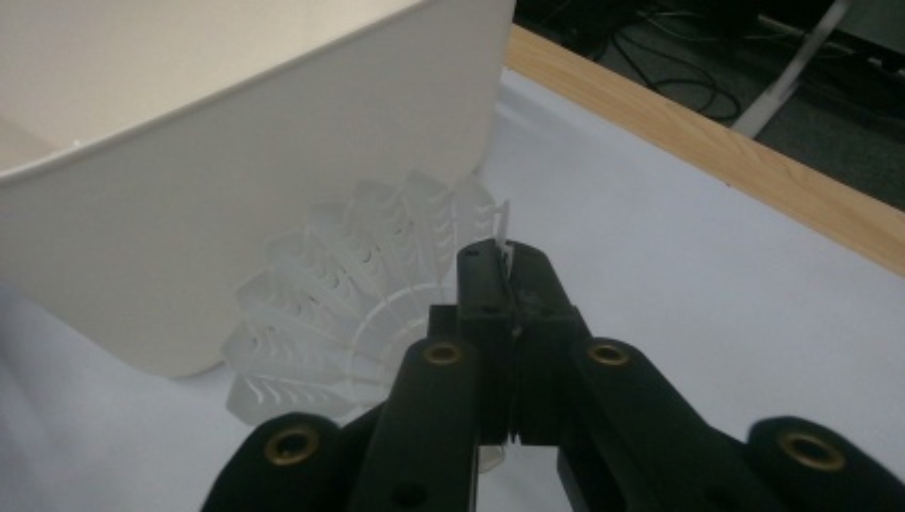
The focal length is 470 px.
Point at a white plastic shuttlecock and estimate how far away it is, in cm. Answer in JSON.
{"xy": [351, 284], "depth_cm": 16.5}
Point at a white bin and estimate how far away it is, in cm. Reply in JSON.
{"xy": [201, 114], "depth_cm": 13.3}
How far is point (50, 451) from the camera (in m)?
0.208
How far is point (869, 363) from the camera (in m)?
0.258
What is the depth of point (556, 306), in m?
0.083
